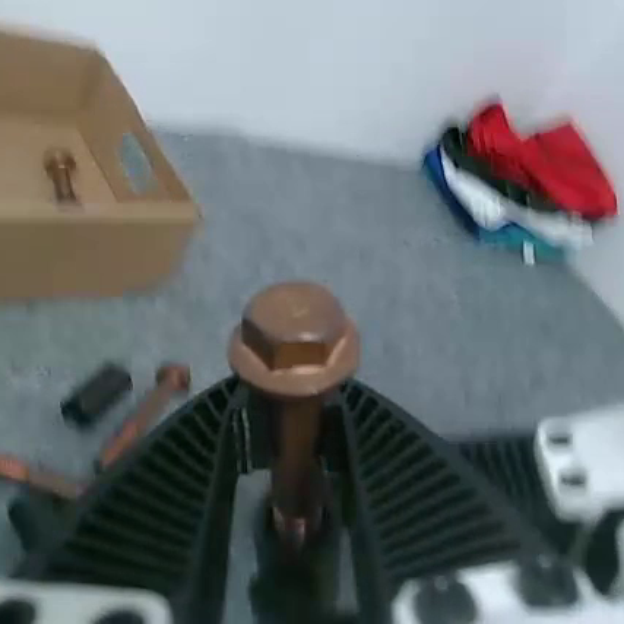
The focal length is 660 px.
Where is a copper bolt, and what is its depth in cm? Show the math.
Location: (173, 379)
Edge pixels: (101, 452), (186, 367)
Size in pixels = sqrt((186 - 101)^2 + (452 - 367)^2) = 120 px
Physical size: about 6.5 cm
Depth = focal length * physical size / size in pixels = 660 * 6.5 / 120 = 35.8 cm
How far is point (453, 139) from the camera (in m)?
0.729
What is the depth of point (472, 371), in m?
0.522
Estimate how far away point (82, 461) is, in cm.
31.4
